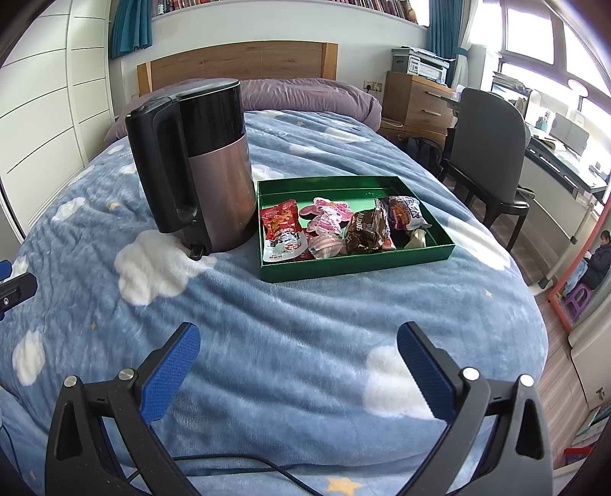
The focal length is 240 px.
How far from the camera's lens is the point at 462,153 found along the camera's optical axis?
844 millimetres

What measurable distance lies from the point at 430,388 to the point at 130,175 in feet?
2.478

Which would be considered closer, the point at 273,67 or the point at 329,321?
the point at 329,321

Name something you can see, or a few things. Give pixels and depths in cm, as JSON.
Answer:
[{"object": "bed", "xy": [305, 327], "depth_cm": 24.8}, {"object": "kettle", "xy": [199, 168], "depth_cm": 24.5}, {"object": "green tray", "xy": [354, 267], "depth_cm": 30.4}]

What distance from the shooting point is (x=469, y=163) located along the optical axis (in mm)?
820

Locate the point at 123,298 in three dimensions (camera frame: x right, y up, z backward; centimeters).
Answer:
(-24.7, -6.2, -26.2)

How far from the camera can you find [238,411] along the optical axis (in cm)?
17.6

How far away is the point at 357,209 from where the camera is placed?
417 mm

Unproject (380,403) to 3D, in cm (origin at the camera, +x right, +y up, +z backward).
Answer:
(8.1, -14.6, -18.7)

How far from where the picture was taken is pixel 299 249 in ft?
1.020

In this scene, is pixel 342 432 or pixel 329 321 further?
pixel 329 321

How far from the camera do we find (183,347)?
0.299 ft

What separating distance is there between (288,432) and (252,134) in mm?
803

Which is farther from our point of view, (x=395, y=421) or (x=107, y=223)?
(x=107, y=223)

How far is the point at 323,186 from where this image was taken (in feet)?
1.482

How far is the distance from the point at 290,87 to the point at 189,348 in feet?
4.431

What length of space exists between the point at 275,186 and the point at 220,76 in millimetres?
1555

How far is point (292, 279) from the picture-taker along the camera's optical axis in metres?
0.297
